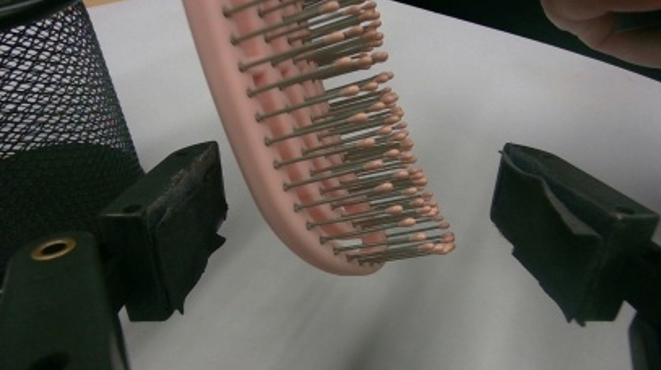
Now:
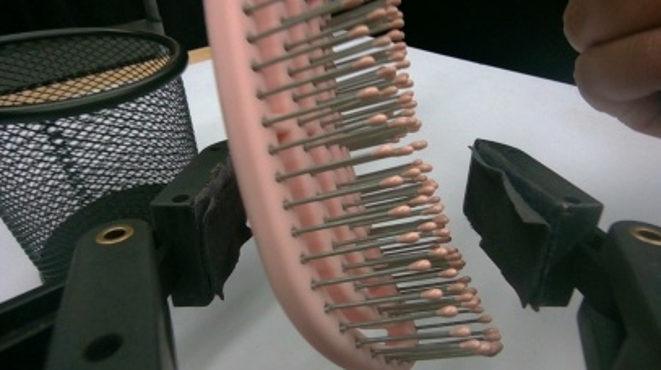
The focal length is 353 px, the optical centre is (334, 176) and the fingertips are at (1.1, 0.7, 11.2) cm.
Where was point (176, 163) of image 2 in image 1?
[99, 121]
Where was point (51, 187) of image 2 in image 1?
out of view
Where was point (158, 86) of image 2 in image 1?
[59, 7]
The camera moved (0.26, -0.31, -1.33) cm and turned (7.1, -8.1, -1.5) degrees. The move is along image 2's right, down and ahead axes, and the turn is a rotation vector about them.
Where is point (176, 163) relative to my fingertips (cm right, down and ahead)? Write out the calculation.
In image 1: (99, 121)
Lens distortion: small
With the camera's turn undone = (99, 121) rotated by (-7.1, 8.1, 1.5) degrees = (168, 163)
Shift in x = 168 − 176 = -8 px, too small to triangulate
Estimated depth ≈ 14.7 cm
Right of the camera = (x − centre x) × depth ÷ focal length = (176 − 334) × 14.7 ÷ 353 = -6.6 cm
Down from the camera = (y − centre y) × depth ÷ focal length = (163 − 176) × 14.7 ÷ 353 = -0.5 cm
From the fingertips = (right, down, depth) − fingertips = (-6.6, -0.5, 14.7) − (1.1, 0.7, 11.2) = (-7.7, -1.2, 3.5) cm
Between the fingers? no
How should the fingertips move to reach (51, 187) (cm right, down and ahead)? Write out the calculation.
In image 1: out of view, so can't triangulate
Estimated depth ≈ 12.0 cm
Right of the camera ≈ -9.8 cm
Down from the camera ≈ 0.4 cm
From the fingertips = (right, down, depth) − fingertips = (-9.8, 0.4, 12.0) − (1.1, 0.7, 11.2) = (-10.9, -0.3, 0.8) cm
Between the fingers? no
